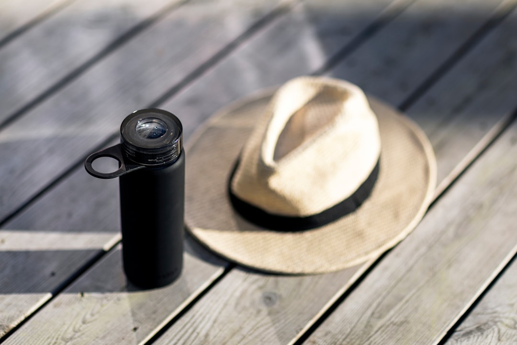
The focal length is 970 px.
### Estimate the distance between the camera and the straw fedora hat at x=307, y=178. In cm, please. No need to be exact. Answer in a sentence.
The camera sees the straw fedora hat at x=307, y=178 at a depth of 115 centimetres.

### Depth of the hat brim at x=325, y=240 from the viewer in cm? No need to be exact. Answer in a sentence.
The depth of the hat brim at x=325, y=240 is 119 centimetres.

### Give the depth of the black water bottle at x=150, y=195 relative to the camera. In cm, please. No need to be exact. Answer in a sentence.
The range from the camera to the black water bottle at x=150, y=195 is 103 centimetres.

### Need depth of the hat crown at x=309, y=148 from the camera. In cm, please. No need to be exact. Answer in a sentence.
The z-distance from the camera to the hat crown at x=309, y=148 is 114 centimetres.

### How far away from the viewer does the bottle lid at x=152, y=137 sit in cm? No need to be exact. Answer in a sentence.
In this image, the depth of the bottle lid at x=152, y=137 is roughly 100 centimetres.

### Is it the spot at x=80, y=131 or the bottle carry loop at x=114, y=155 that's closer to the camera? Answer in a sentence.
Depth-wise, of the spot at x=80, y=131 and the bottle carry loop at x=114, y=155, the nearer is the bottle carry loop at x=114, y=155.

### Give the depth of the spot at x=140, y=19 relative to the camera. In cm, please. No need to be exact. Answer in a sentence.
The distance from the camera to the spot at x=140, y=19 is 148 centimetres.

